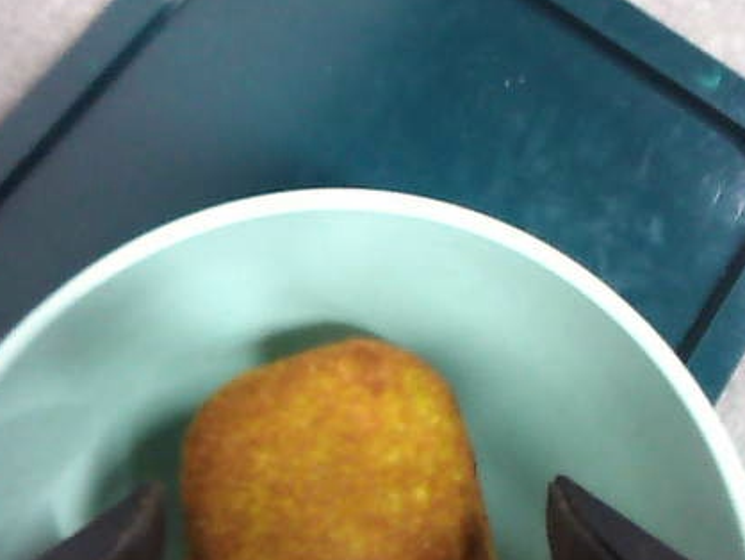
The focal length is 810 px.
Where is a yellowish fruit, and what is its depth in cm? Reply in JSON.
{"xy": [339, 546], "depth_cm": 11.8}
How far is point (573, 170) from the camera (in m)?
0.190
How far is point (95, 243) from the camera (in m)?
0.177
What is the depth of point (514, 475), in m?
0.158
